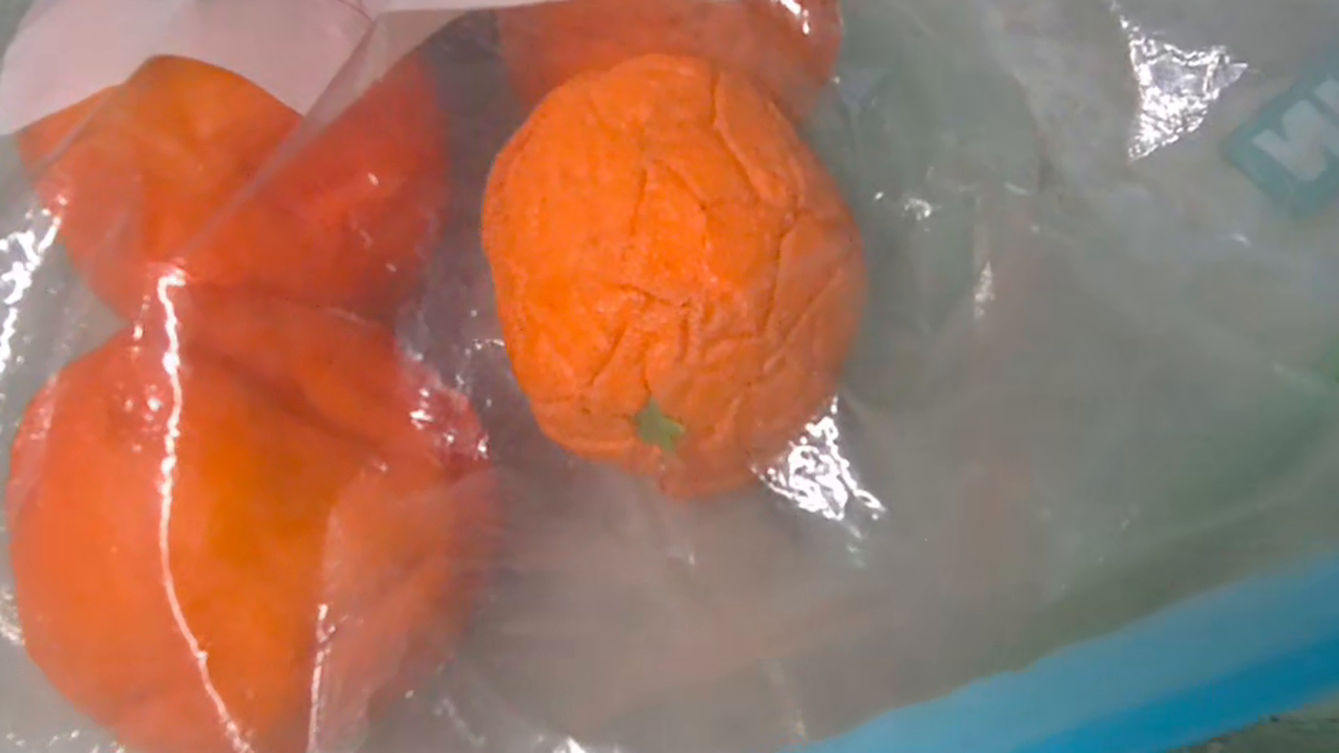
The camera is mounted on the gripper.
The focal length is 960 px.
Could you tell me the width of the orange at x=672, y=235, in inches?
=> About 2.3 in.
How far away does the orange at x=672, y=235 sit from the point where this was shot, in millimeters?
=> 144 mm.
